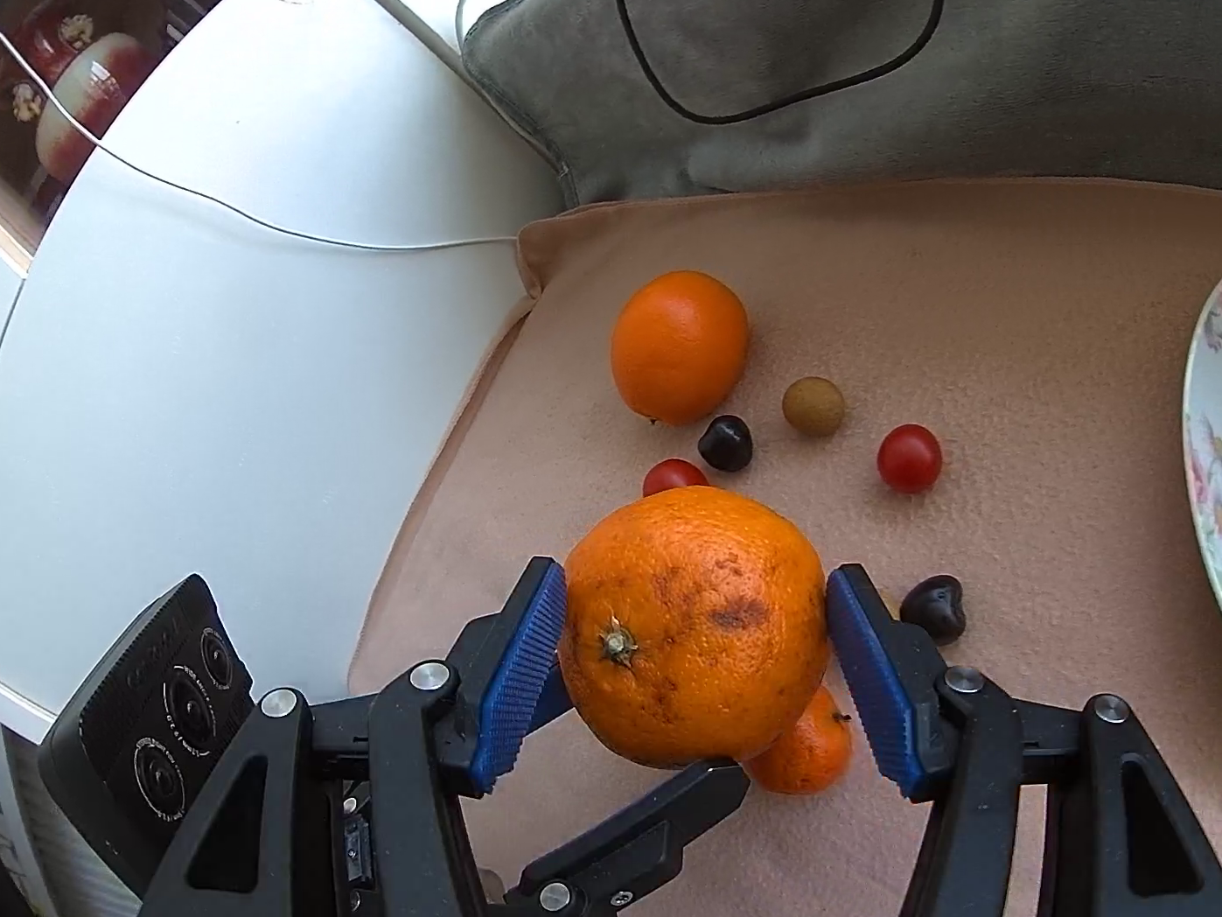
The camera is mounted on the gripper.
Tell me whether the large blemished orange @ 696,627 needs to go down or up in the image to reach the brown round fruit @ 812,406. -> up
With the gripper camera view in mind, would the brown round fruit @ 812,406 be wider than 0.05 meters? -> No.
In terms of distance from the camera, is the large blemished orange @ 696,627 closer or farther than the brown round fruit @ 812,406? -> closer
